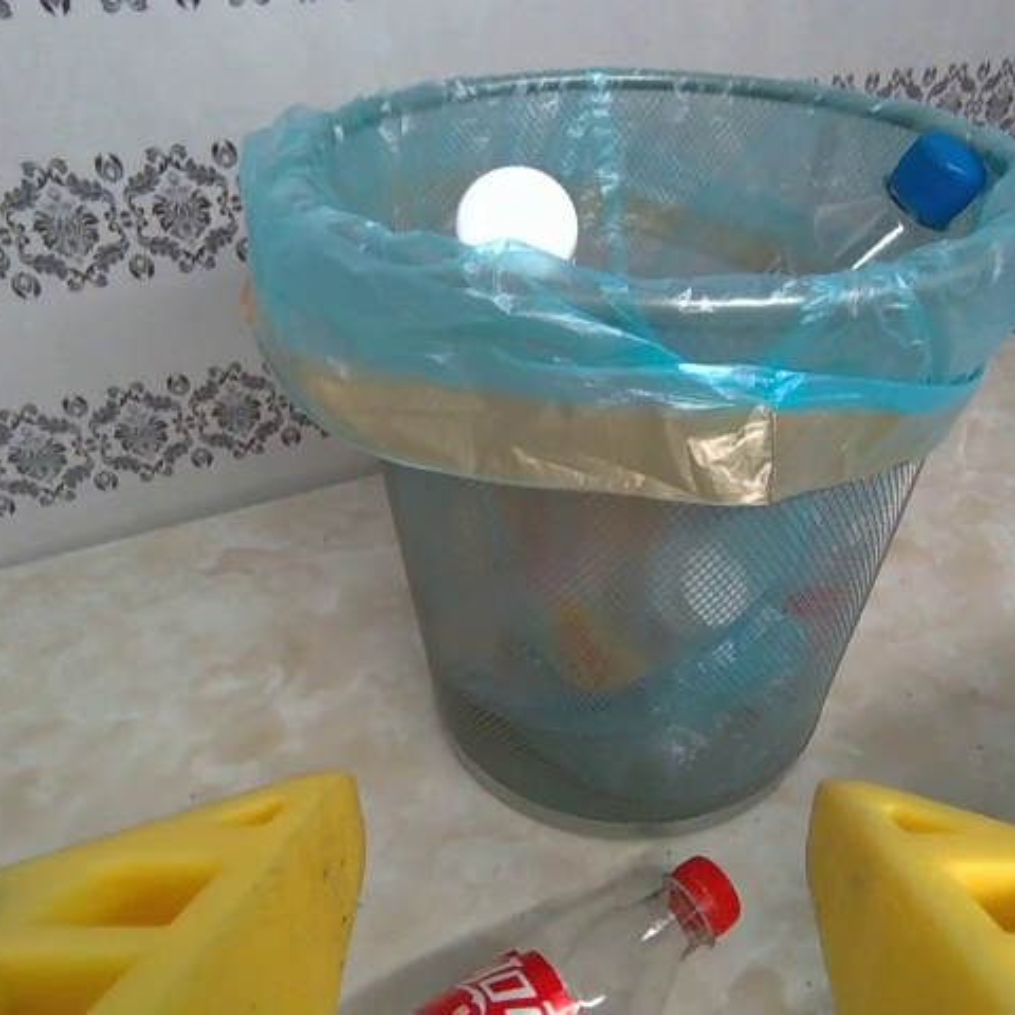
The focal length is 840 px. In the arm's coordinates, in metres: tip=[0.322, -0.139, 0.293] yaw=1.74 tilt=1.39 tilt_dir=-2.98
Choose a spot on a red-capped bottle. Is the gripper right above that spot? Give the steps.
Red-capped bottle: at (616, 961)
Where the gripper would land: below the image
Error right in the image ≈ 0.019 m
Error up in the image ≈ 0.093 m
Image right, in the arm's axes = (cos(yaw), sin(yaw)) = (cos(1.74), sin(1.74)) = (-0.168, 0.986)
Image up, in the arm's axes = (-sin(yaw), cos(yaw)) = (-0.986, -0.168)
Move = error right × image right + error up × image up = 0.019 × (-0.168, 0.986) + 0.093 × (-0.986, -0.168) = (-0.095, 0.003) m
Target = tip + move = (0.322, -0.139) + (-0.095, 0.003) = (0.227, -0.136) m
Distance to move = √((-0.095)² + 0.003²) = 0.095 m
Lined up (within 0.02 m)? 0.095 ≥ 0.02, so no
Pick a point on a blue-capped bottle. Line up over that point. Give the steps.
Blue-capped bottle: at (939, 178)
Where the gripper would land: below the image
Error right in the image ≈ 0.128 m
Error up in the image ≈ 0.258 m
Image right, in the arm's axes = (cos(yaw), sin(yaw)) = (cos(1.74), sin(1.74)) = (-0.168, 0.986)
Image up, in the arm's axes = (-sin(yaw), cos(yaw)) = (-0.986, -0.168)
Move = error right × image right + error up × image up = 0.128 × (-0.168, 0.986) + 0.258 × (-0.986, -0.168) = (-0.276, 0.083) m
Target = tip + move = (0.322, -0.139) + (-0.276, 0.083) = (0.046, -0.056) m
Distance to move = √((-0.276)² + 0.083²) = 0.288 m
Lined up before moving (within 0.02 m)? 0.288 ≥ 0.02, so no
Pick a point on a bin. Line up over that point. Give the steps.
Bin: at (652, 445)
Where the gripper would land: below the image
Error right in the image ≈ 0.017 m
Error up in the image ≈ 0.125 m
Image right, in the arm's axes = (cos(yaw), sin(yaw)) = (cos(1.74), sin(1.74)) = (-0.168, 0.986)
Image up, in the arm's axes = (-sin(yaw), cos(yaw)) = (-0.986, -0.168)
Move = error right × image right + error up × image up = 0.017 × (-0.168, 0.986) + 0.125 × (-0.986, -0.168) = (-0.126, -0.004) m
Target = tip + move = (0.322, -0.139) + (-0.126, -0.004) = (0.196, -0.143) m
Distance to move = √((-0.126)² + (-0.004)²) = 0.126 m
Lined up before moving (within 0.02 m)? 0.126 ≥ 0.02, so no
